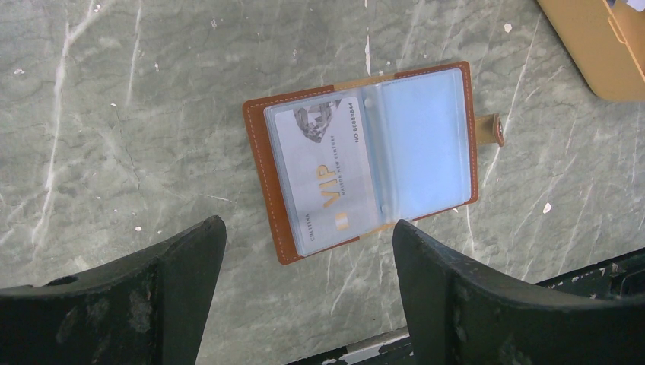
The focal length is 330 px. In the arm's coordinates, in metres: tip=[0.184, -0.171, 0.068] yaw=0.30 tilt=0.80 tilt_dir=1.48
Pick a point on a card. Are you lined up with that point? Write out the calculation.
Card: at (321, 132)
Spot straight below the gripper: (279, 200)
Error right in the picture ~ 0.024 m
Error up in the picture ~ 0.041 m
Picture right, in the arm's axes = (cos(yaw), sin(yaw)) = (cos(0.30), sin(0.30)) = (0.955, 0.296)
Picture up, in the arm's axes = (-sin(yaw), cos(yaw)) = (-0.296, 0.955)
Move = error right * picture right + error up * picture up = 0.024 * (0.955, 0.296) + 0.041 * (-0.296, 0.955) = (0.011, 0.046) m
New position = tip + move = (0.184, -0.171) + (0.011, 0.046) = (0.195, -0.125) m
Length of the move = sqrt(0.011**2 + 0.046**2) = 0.047 m
Lined up (within 0.02 m)? 0.047 >= 0.02, so no
